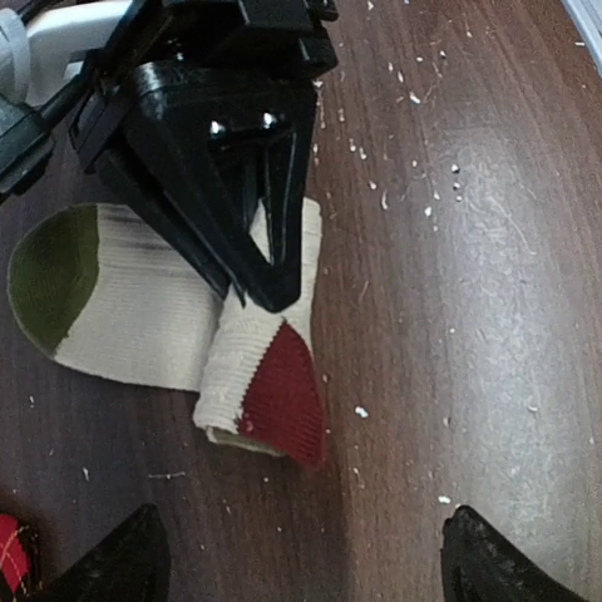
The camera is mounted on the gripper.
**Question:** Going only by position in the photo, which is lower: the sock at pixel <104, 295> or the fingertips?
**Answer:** the fingertips

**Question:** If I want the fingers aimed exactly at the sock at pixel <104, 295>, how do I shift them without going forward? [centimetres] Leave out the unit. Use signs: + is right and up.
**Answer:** -9.0, 2.2

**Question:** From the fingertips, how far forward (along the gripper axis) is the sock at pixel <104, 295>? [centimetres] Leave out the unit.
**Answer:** 9.9

